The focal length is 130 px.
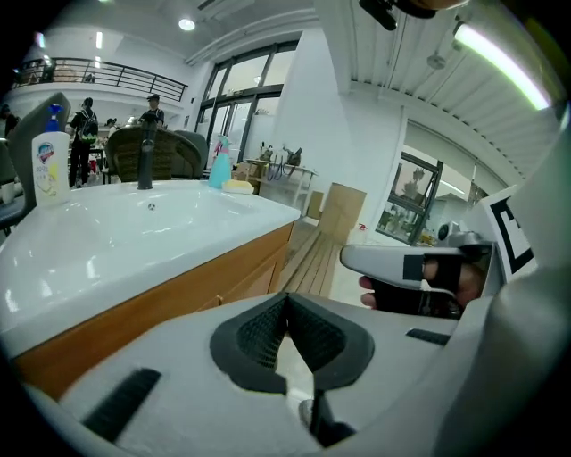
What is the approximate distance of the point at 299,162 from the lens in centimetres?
171.2

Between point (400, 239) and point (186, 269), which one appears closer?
point (186, 269)

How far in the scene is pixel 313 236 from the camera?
186.0 centimetres

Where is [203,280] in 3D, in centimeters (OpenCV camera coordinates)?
(-10.3, 7.0, 14.9)

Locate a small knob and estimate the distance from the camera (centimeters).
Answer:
(220, 299), 19.0 centimeters

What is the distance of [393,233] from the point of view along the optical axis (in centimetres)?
212.5

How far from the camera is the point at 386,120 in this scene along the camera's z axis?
1574mm

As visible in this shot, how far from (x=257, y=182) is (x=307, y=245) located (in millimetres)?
1629

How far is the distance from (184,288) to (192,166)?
73.8 cm

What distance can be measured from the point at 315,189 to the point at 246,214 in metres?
2.276

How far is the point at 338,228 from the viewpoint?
2.308 meters

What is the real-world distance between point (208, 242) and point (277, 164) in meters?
1.866

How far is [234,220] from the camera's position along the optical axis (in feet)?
0.741

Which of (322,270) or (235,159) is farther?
(235,159)

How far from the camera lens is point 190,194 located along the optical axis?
0.311 m

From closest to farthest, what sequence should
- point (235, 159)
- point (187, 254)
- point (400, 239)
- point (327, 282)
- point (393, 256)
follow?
point (393, 256) → point (187, 254) → point (327, 282) → point (400, 239) → point (235, 159)

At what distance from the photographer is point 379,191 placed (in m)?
1.931

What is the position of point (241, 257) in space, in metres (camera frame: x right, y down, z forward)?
(-0.073, 0.053, 0.216)
